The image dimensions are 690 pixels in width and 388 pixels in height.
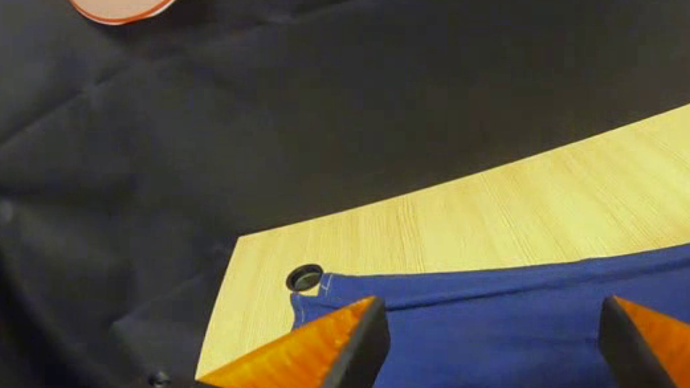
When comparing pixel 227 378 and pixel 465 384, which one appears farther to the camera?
pixel 465 384

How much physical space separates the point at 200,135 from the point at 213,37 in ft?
0.53

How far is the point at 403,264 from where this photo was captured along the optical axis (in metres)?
0.51

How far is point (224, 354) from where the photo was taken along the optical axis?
48.3 centimetres

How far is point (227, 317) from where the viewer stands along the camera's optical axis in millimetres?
544

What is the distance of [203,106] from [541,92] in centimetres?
45.5

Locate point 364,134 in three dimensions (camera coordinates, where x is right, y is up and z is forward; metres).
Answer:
(0.026, 0.090, 0.564)

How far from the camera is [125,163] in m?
0.58

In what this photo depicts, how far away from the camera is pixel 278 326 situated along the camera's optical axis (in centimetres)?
49.6

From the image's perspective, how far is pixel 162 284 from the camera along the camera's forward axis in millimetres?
681

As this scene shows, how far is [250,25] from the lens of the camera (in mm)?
456

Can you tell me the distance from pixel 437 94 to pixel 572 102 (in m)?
0.20

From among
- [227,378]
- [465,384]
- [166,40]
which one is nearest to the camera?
[227,378]

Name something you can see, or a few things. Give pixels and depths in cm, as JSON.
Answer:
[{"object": "jeans", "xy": [677, 295], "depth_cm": 28.6}, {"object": "cuffs", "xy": [331, 295], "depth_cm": 49.4}, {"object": "wooden bench", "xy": [568, 199], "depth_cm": 48.1}]

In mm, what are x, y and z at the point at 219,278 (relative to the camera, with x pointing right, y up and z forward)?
(-228, -170, 715)

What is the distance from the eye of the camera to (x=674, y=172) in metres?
0.42

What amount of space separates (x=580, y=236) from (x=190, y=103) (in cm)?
52.2

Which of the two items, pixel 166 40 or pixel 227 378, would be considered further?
pixel 166 40
